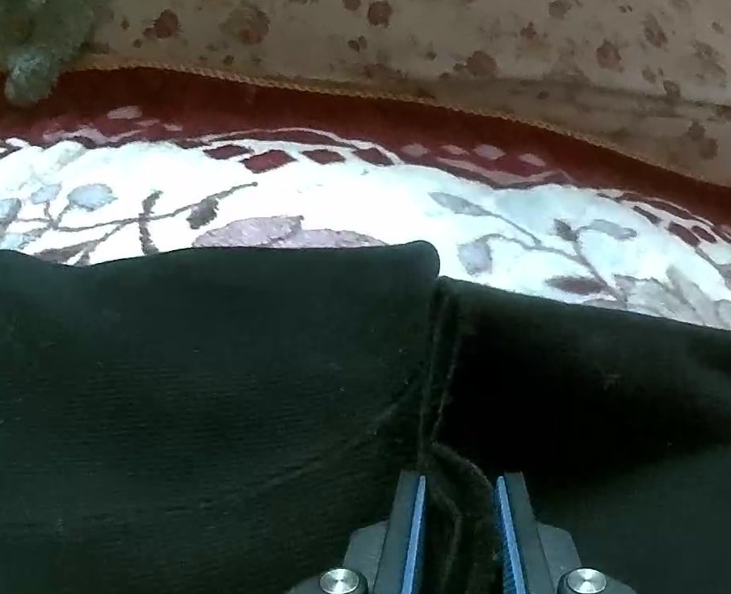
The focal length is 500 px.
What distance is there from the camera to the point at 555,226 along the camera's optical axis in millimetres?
256

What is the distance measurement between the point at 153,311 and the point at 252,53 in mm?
303

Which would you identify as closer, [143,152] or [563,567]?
[563,567]

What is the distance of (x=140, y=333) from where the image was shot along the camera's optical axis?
133mm

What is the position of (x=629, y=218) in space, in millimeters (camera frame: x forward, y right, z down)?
(280, 163, -55)

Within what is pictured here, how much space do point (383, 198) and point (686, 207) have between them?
266mm

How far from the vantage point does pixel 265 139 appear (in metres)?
0.299

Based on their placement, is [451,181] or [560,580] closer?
[560,580]

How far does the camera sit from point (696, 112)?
14.84 inches

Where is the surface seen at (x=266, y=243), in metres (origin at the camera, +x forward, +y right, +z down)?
(0.211, -0.043, -0.024)

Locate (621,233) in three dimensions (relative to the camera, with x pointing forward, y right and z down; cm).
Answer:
(25.7, 14.4, -4.0)

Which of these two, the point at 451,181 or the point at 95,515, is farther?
the point at 451,181

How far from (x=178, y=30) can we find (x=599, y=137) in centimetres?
37.4

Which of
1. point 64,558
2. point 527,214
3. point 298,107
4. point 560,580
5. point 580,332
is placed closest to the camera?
point 560,580

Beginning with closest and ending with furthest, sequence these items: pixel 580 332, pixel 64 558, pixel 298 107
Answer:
pixel 64 558
pixel 580 332
pixel 298 107

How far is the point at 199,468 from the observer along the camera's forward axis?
0.372ft

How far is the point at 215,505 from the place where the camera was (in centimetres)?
10.8

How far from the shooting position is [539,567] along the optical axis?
0.240 ft

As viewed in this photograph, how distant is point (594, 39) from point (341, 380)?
1.287ft

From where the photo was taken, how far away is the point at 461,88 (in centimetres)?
37.7

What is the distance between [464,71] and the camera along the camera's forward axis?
370 millimetres

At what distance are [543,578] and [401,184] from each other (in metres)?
0.228

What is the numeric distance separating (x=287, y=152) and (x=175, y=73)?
6.70 inches
